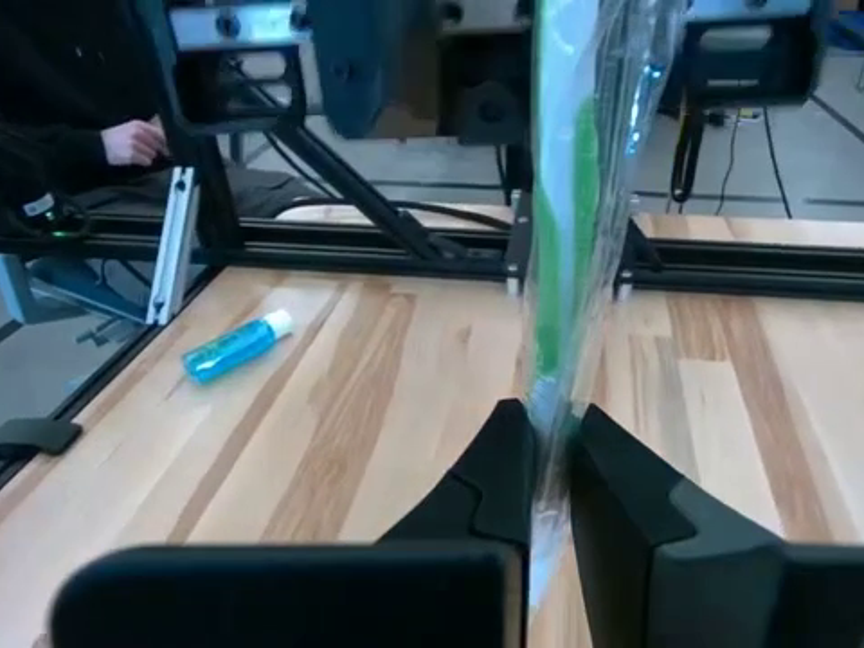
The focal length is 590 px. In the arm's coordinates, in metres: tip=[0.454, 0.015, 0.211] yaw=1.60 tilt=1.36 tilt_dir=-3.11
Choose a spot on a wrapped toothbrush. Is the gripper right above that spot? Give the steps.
Wrapped toothbrush: pixel (560, 215)
Going straight down, the gripper lands at: (550, 424)
Offset right in the image ≈ 0.000 m
Offset up in the image ≈ 0.004 m
Image right, in the arm's axes = (cos(yaw), sin(yaw)) = (cos(1.60), sin(1.60)) = (-0.029, 1.000)
Image up, in the arm's axes = (-sin(yaw), cos(yaw)) = (-1.000, -0.029)
Move = offset right * image right + offset up * image up = 0.000 * (-0.029, 1.000) + 0.004 * (-1.000, -0.029) = (-0.004, 0.000) m
New position = tip + move = (0.454, 0.015) + (-0.004, 0.000) = (0.450, 0.015) m
Distance to move = sqrt((-0.004)^2 + 0.000^2) = 0.004 m
Lined up (within 0.02 m)? 0.004 < 0.02, so yes
